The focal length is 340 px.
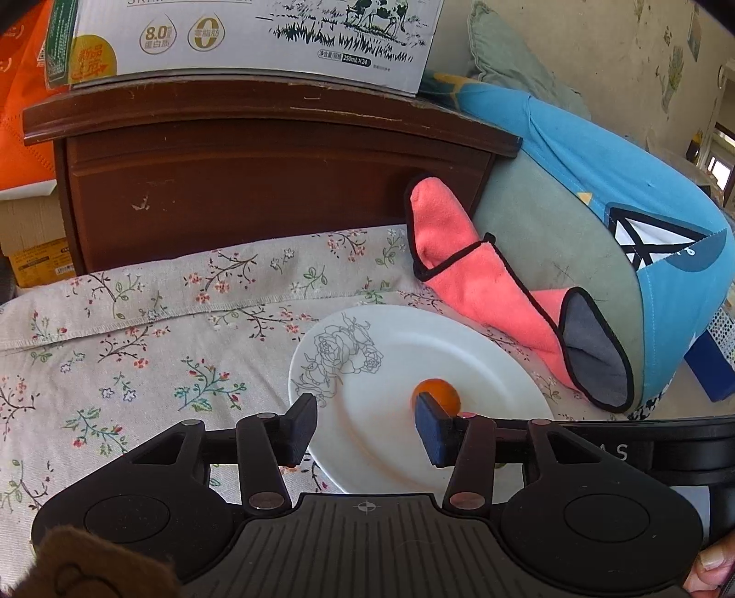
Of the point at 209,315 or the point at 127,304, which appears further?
the point at 209,315

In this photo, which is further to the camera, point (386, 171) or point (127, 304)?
point (386, 171)

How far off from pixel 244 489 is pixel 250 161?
247 mm

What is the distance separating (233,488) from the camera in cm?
15.9

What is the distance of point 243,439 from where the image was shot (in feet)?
0.281

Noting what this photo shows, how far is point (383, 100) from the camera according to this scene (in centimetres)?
24.1

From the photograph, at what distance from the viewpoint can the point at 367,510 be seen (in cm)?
5.9

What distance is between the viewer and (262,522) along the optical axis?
0.054 meters

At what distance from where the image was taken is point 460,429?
10.7 cm

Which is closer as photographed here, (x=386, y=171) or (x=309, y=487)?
(x=309, y=487)

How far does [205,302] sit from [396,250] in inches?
7.80

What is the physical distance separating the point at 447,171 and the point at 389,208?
0.265 feet

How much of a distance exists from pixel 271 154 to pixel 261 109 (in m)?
0.046

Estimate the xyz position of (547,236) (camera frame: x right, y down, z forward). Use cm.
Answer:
(20.6, -9.5, 34.9)

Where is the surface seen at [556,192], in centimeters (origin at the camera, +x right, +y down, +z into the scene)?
(21.1, -14.1, 32.7)

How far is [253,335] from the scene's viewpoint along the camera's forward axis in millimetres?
248

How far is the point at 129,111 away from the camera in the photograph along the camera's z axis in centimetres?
15.3

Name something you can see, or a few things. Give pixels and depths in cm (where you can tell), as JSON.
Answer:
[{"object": "milk carton box", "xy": [257, 36], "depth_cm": 20.3}, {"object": "dark wooden cabinet", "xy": [257, 180], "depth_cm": 25.4}, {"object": "white plate", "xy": [459, 340], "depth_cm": 29.4}, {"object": "small orange fruit", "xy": [440, 393]}]
